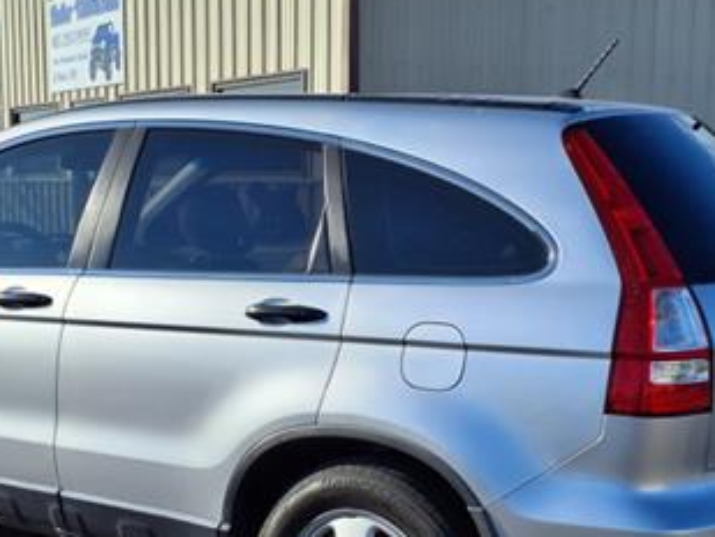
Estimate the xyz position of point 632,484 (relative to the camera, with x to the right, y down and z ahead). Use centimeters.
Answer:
(67, 53, 285)

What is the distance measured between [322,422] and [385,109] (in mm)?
934

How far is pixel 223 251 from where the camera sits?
3523mm

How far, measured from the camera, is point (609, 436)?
9.30 ft

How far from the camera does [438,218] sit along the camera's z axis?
318 centimetres

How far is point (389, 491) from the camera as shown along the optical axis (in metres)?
3.10

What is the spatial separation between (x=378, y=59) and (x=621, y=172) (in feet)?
27.5

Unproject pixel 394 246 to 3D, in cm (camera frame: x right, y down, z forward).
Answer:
(10, -6, 322)

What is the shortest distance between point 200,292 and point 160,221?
1.17 ft

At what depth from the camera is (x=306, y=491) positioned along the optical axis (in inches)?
127

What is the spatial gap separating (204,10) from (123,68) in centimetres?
200

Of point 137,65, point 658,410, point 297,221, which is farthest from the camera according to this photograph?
point 137,65

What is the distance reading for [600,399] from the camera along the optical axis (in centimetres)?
284

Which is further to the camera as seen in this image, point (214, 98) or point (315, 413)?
point (214, 98)

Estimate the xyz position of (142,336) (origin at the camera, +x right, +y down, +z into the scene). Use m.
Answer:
(-0.66, 0.21, 3.53)

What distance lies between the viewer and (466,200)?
316 cm

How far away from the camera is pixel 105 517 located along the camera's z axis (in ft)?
12.0

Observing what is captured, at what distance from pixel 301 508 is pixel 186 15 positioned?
10.9 meters

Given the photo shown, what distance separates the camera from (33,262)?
12.8ft

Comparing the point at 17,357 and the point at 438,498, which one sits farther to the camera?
the point at 17,357

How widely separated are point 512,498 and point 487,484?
72 millimetres

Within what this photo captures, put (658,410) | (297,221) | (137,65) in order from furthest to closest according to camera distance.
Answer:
(137,65)
(297,221)
(658,410)
